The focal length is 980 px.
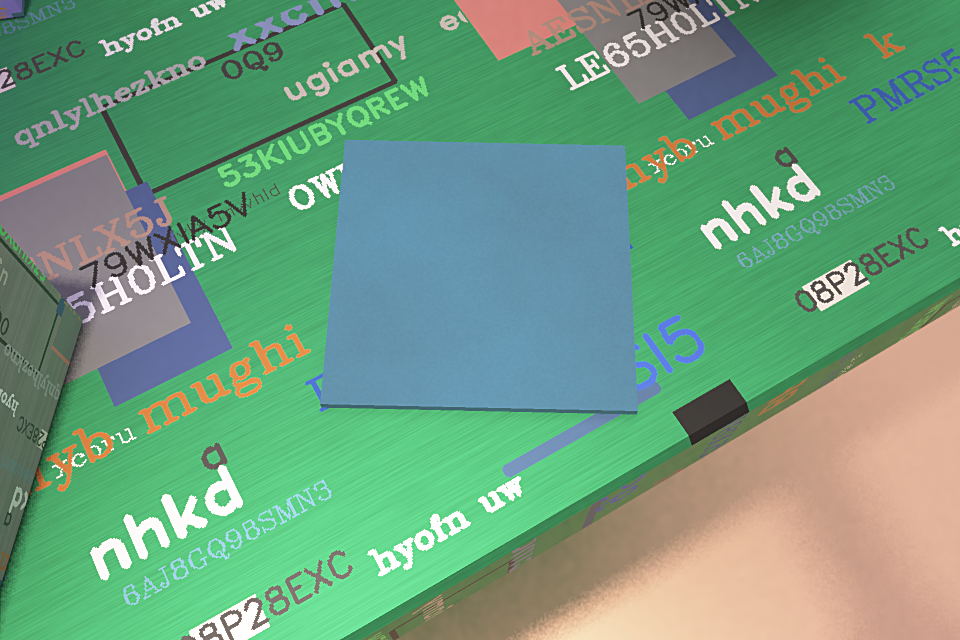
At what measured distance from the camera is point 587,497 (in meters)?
0.217

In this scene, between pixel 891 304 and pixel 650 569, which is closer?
pixel 891 304

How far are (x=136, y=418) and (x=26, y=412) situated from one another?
23 mm

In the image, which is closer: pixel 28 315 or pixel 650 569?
pixel 28 315

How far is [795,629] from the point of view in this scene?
103.4 centimetres

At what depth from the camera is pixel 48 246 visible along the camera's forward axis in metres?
0.242

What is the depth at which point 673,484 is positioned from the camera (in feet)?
3.607

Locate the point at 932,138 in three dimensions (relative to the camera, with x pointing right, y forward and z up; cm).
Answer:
(11.9, 25.7, 4.8)

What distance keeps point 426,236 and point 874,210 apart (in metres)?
0.114

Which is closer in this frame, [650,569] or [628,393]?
[628,393]

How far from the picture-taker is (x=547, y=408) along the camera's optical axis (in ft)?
0.730

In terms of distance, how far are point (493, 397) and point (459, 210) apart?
50mm

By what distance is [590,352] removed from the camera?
0.228 meters

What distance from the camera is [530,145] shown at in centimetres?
25.2

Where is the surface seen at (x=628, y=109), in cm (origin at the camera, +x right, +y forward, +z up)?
(4.0, 26.0, 5.6)

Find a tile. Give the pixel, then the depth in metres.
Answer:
[481, 279], 0.236 metres

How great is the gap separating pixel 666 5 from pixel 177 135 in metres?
0.139

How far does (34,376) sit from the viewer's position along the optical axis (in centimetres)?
21.2
